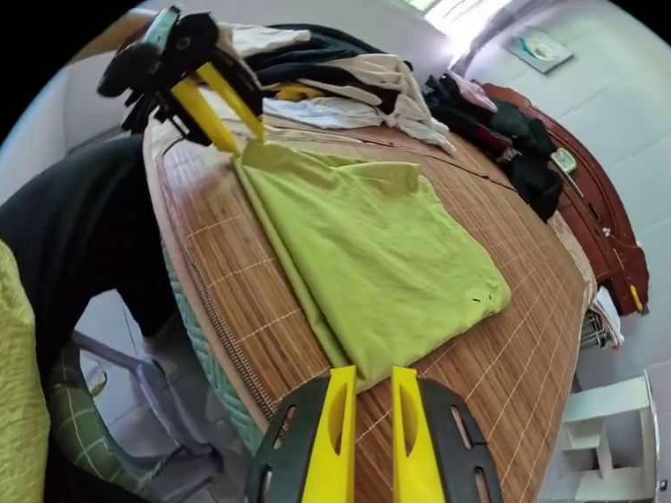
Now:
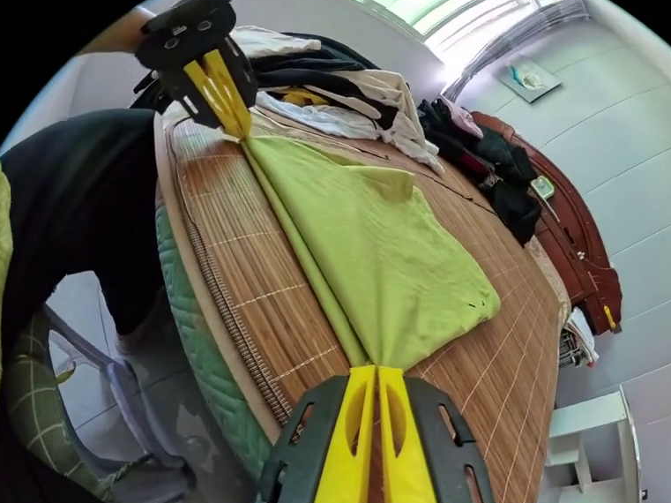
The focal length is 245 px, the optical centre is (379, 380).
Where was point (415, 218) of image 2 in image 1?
[420, 211]
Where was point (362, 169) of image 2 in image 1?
[360, 168]
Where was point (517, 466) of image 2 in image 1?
[517, 462]
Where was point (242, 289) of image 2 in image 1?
[241, 324]
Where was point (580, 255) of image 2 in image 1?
[606, 232]
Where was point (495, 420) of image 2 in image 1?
[496, 417]
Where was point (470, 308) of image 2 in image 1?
[474, 303]
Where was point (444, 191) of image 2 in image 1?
[456, 173]
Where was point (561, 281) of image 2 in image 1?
[586, 258]
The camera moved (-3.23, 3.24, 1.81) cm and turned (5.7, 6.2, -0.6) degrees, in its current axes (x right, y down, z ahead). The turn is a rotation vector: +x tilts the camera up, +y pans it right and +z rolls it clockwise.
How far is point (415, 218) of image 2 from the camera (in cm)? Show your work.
In image 1: (420, 211)
Lens distortion: too large to triangulate
Depth ≈ 38.2 cm
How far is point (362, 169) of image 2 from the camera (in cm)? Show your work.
In image 1: (360, 168)
Lens distortion: too large to triangulate
Depth ≈ 29.0 cm
